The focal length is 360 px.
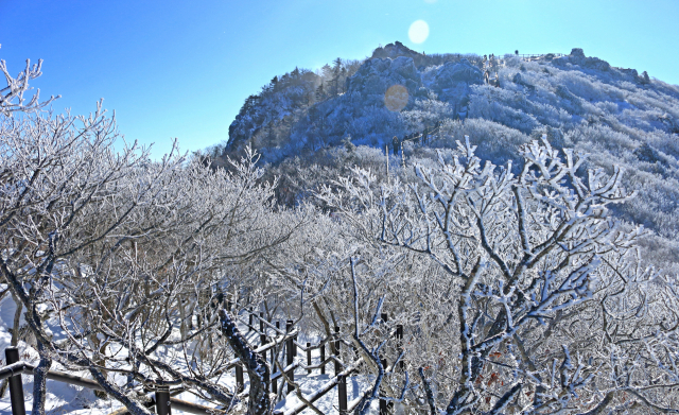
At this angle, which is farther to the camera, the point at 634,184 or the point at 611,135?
the point at 611,135

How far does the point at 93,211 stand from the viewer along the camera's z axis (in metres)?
6.25

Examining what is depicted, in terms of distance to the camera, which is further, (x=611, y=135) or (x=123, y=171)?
(x=611, y=135)

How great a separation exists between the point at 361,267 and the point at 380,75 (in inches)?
2607

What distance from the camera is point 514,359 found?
241 centimetres

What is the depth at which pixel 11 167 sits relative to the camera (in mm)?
3863

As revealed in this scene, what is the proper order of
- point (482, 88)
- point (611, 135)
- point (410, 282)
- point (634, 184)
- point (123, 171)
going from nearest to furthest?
point (123, 171), point (410, 282), point (634, 184), point (611, 135), point (482, 88)

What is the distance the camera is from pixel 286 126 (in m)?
65.3

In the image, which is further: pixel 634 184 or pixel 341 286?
pixel 634 184

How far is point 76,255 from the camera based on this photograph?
18.3 feet

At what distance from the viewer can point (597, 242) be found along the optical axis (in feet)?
7.27

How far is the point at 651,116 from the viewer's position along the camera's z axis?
211 ft

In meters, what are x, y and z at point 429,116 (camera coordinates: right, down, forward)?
(15.35, -15.62, 62.38)

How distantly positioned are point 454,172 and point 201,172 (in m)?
9.82

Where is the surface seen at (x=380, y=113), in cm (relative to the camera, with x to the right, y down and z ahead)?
(708, -1636, 6312)

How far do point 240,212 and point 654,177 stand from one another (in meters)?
55.5

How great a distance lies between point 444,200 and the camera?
8.29 feet

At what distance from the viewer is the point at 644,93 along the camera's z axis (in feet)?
253

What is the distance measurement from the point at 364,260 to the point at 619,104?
84.2m

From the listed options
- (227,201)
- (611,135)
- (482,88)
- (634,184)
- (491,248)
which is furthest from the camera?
(482,88)

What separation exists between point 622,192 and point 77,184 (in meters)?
5.54

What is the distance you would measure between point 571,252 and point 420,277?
15.7 feet

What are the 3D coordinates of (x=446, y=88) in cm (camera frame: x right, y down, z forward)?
(2097, -2337, 7162)
